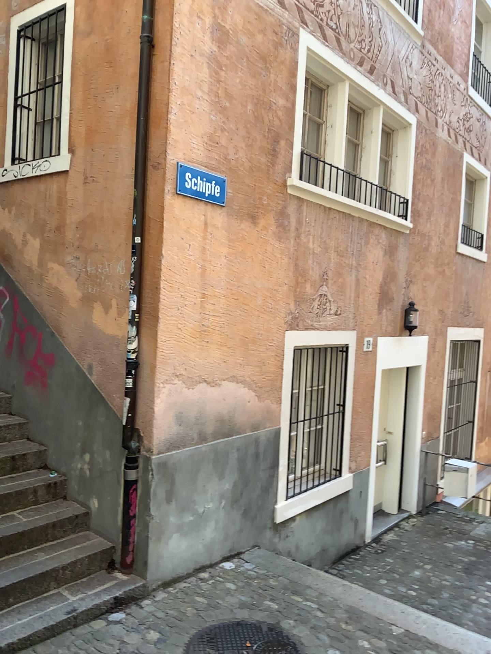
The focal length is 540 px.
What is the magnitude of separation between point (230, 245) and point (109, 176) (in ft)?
3.38

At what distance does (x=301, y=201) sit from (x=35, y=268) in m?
2.41

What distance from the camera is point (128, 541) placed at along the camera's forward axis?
3.81 m

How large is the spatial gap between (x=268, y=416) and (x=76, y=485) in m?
1.69

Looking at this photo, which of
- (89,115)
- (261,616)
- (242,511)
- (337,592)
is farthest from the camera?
(242,511)

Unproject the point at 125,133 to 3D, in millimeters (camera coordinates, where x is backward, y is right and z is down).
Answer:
(-3922, -873, -1386)

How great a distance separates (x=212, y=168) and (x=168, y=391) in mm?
1663

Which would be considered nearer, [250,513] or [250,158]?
[250,158]

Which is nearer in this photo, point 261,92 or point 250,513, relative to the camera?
point 261,92

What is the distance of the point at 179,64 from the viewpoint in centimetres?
371

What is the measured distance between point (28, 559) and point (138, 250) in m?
2.17

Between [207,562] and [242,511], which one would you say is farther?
[242,511]

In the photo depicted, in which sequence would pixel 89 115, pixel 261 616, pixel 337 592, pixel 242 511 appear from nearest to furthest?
1. pixel 261 616
2. pixel 337 592
3. pixel 89 115
4. pixel 242 511

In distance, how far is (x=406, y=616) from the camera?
3.70 meters

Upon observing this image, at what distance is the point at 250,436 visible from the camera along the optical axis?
183 inches

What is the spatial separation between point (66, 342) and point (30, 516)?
1.32 metres

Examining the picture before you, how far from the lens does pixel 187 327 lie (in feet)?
12.9

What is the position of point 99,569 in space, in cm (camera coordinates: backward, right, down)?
(-378, -102, 170)

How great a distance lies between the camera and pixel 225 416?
436cm

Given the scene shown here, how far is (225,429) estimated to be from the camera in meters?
4.38

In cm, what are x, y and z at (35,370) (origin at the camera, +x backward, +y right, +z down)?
(-464, -180, 39)

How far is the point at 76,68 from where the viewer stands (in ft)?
14.3

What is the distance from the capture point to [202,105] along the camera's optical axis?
12.8 feet
